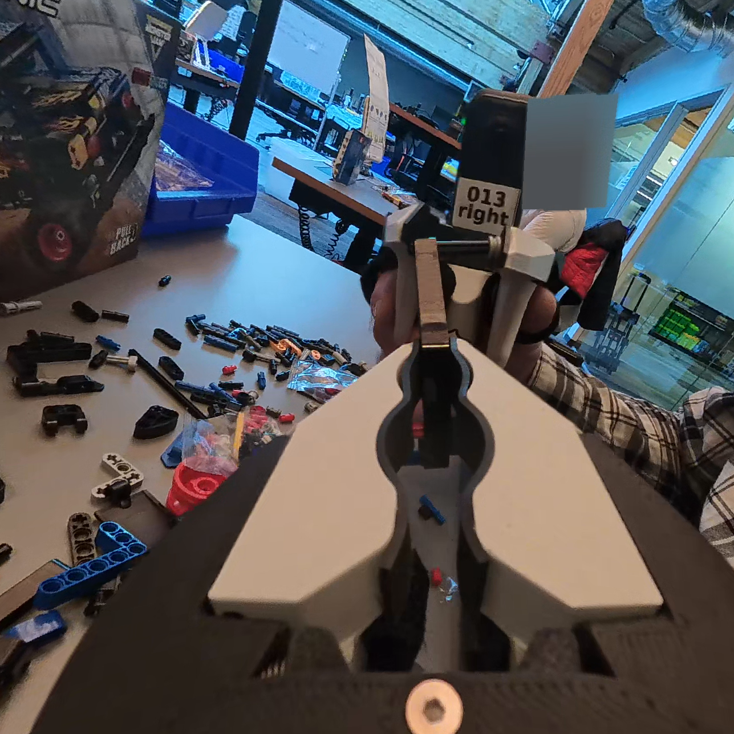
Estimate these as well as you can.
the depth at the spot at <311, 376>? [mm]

366 mm.

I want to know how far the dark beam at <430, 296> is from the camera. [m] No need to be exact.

0.14 m.

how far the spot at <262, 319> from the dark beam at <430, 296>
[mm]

341 mm.

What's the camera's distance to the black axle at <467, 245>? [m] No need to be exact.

0.18 m.

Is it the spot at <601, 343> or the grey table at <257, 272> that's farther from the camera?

The spot at <601, 343>.

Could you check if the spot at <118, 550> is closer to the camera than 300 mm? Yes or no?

Yes.

